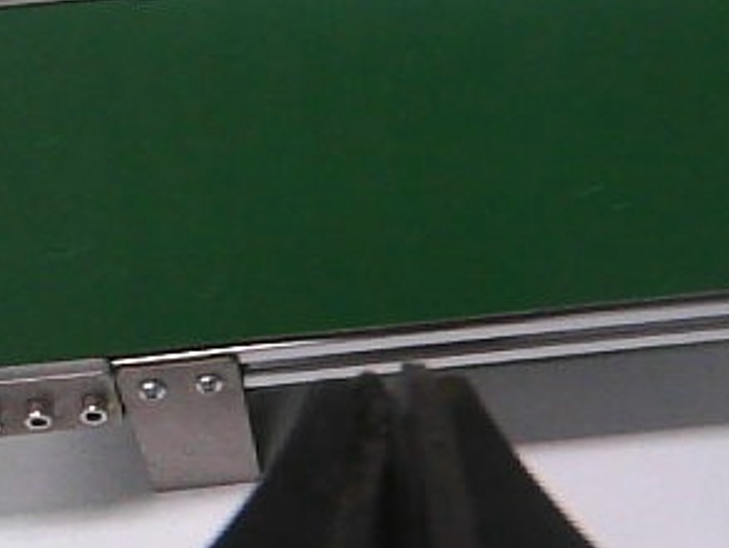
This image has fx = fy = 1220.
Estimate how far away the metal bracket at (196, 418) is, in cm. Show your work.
True span ≈ 3.3 cm
Endpoints: (136, 431), (245, 409)
Span in the image = √((245 - 136)² + (431 - 409)²) = 111 px
Distance = focal length × true span / span in the image = 1220 × 3.3 / 111 = 36.3 cm
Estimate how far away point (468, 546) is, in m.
0.082
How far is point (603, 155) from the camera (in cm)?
37.5
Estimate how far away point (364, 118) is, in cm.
38.8
